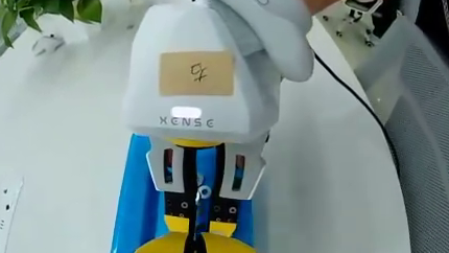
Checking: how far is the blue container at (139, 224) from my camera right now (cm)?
Depth: 21.7 cm.

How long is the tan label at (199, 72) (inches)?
About 1.0 in.

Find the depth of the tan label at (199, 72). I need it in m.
Estimated at 0.072 m.

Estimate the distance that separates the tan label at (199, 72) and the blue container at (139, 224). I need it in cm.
Straight line: 19.6 cm.

